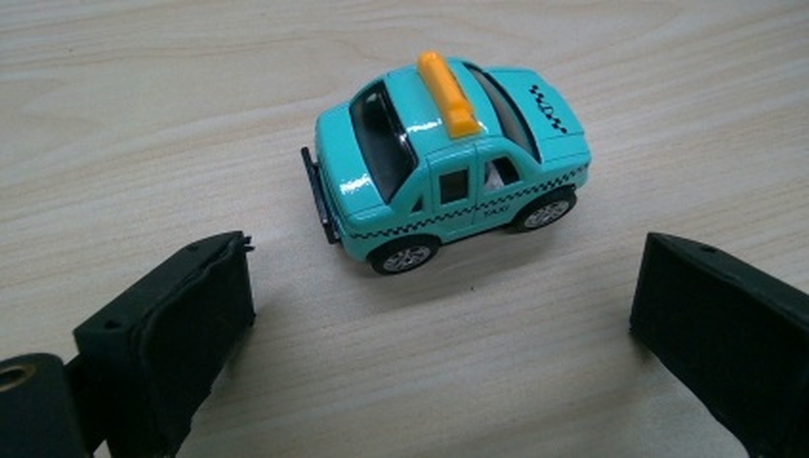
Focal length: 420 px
Input: Is the teal toy taxi over 9 cm wide?
Output: No
Input: Horizontally speaking, does the black checkered strip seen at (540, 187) need to move left or right to be in the middle of the image?
Output: Left
Input: Where the teal toy taxi seen at (453, 151) currently is, that's where the black checkered strip seen at (540, 187) should go; what's the move in the camera's left/right, up/down and forward/back directions? Give it in centimetres.
Output: Left by 2.2 cm, up by 0.6 cm, back by 1.3 cm
